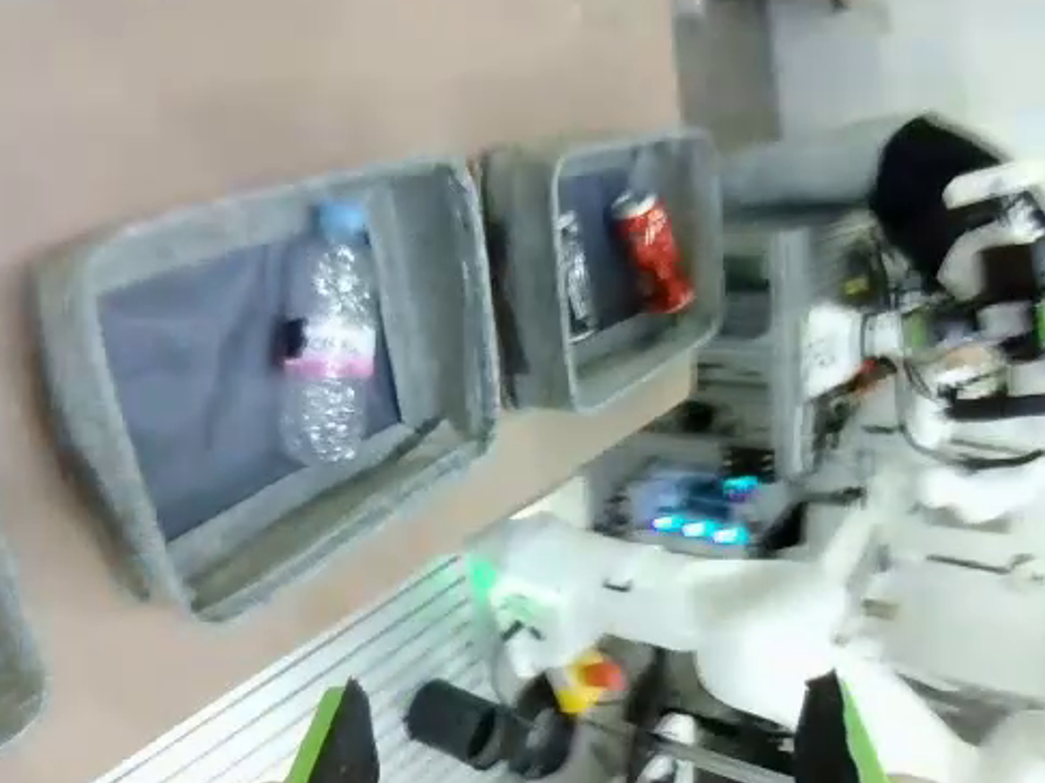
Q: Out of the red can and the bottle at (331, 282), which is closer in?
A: the bottle
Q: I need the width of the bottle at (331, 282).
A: ~2.2 inches
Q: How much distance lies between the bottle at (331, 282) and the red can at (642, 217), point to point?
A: ~14.9 inches
